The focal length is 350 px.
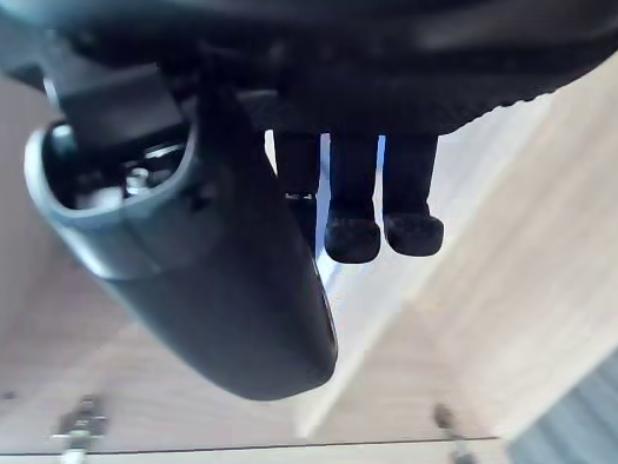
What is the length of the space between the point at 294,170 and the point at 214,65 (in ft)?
0.245

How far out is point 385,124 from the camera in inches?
2.75

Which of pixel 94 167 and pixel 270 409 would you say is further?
pixel 270 409

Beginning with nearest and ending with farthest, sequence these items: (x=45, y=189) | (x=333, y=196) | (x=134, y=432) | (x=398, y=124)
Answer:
(x=45, y=189) → (x=398, y=124) → (x=333, y=196) → (x=134, y=432)

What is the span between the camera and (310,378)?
0.229ft

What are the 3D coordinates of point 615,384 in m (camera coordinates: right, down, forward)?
(0.493, 0.246, 0.543)

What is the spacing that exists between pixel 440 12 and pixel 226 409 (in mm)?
535

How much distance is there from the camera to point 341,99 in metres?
0.060

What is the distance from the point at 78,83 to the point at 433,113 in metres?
0.057

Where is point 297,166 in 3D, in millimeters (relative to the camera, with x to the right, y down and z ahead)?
(-4, -23, 123)

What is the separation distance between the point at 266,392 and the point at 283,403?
50.1 centimetres

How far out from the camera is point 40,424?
1.342ft

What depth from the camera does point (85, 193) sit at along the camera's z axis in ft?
0.152

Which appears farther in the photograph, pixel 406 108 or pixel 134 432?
pixel 134 432

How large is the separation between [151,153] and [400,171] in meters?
0.102

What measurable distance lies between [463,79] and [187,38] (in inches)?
1.65

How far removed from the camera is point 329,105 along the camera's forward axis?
6.1 centimetres

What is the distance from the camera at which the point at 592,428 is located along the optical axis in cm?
56.1

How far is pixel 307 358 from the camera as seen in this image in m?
0.065

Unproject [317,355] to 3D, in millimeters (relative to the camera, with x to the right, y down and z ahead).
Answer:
(2, 23, 66)

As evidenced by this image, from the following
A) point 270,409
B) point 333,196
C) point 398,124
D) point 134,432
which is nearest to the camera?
point 398,124

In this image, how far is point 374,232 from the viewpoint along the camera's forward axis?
0.139 metres

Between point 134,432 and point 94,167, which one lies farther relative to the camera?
point 134,432
